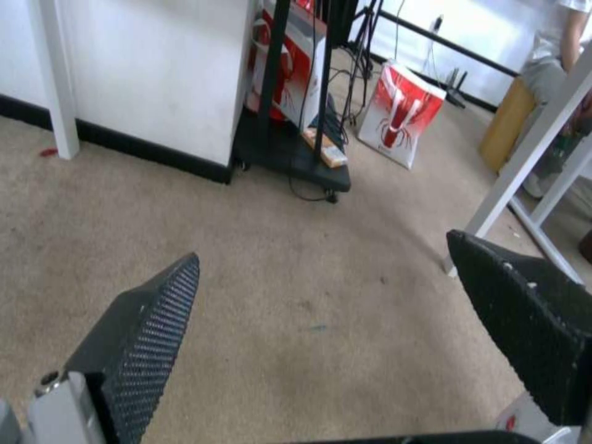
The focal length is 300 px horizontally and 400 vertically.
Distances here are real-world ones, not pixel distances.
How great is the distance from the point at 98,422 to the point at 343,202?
107.3 cm

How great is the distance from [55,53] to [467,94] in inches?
127.48

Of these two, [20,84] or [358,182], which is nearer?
[20,84]

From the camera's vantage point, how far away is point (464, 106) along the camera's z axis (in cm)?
272.0

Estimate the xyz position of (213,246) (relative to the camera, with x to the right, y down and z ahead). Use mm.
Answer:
(-219, 39, 782)

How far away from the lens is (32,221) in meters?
0.665

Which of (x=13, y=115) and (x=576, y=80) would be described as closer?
(x=576, y=80)

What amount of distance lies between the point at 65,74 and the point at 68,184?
0.205 m

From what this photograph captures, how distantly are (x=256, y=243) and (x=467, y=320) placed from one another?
0.670 metres

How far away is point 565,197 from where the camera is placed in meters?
2.007

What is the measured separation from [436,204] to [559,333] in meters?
1.399

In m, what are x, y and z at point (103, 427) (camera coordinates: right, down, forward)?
(-0.045, 0.035, 0.069)

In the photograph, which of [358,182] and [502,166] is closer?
[358,182]

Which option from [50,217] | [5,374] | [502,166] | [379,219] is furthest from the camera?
[502,166]

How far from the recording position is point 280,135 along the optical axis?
1.105 metres

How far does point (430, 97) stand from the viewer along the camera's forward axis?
4.353 ft

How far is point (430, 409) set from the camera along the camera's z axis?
687mm

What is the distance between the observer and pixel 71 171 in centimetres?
78.9

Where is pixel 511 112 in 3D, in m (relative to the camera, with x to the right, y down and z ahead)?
(1.307, -0.525, 1.811)

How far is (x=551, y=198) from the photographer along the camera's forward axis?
138.6 cm

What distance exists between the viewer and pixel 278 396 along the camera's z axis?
59.6cm

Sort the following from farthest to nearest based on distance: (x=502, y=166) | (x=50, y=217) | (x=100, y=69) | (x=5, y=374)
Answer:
(x=502, y=166) > (x=100, y=69) > (x=50, y=217) > (x=5, y=374)

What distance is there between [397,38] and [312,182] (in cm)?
218.7
